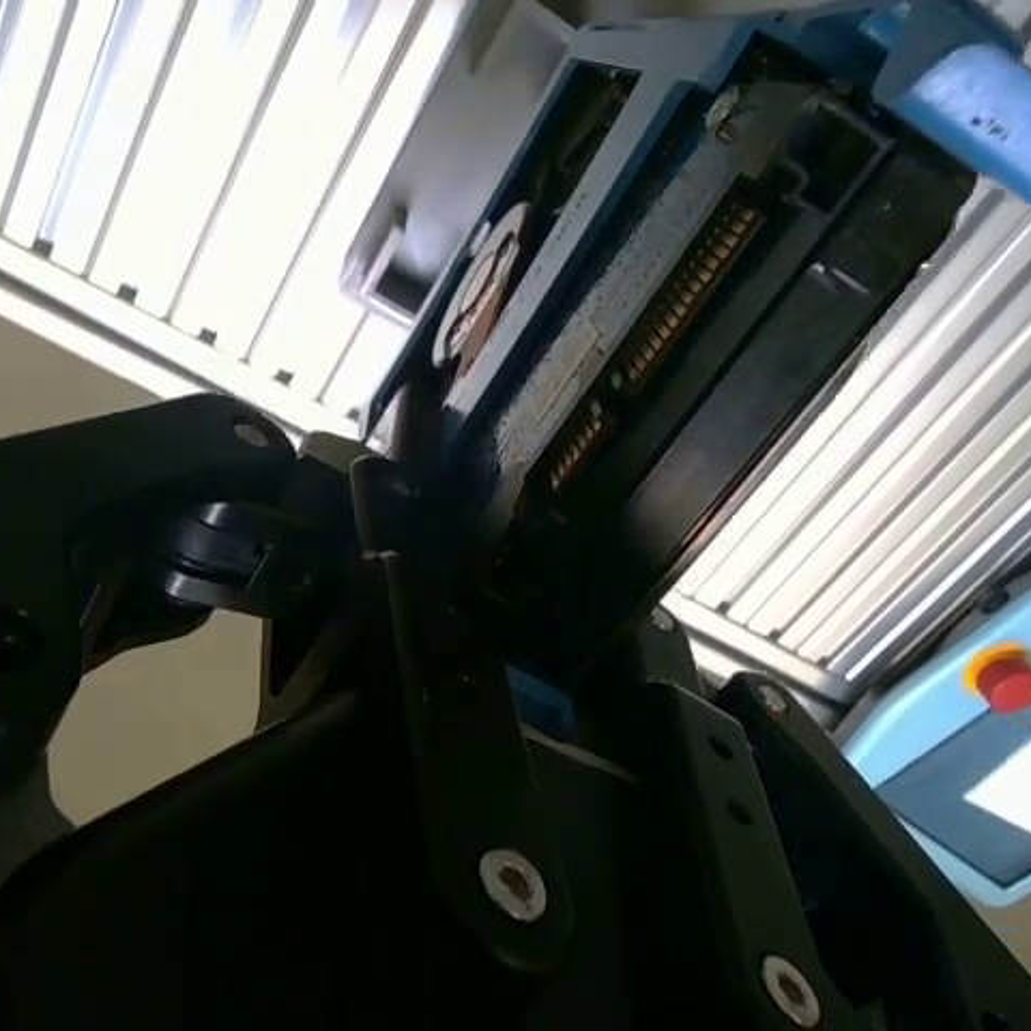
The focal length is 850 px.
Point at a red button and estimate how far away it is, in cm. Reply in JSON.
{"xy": [1008, 681], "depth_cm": 43.7}
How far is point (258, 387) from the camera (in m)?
0.42
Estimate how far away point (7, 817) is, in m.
0.07
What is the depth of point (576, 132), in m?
0.17
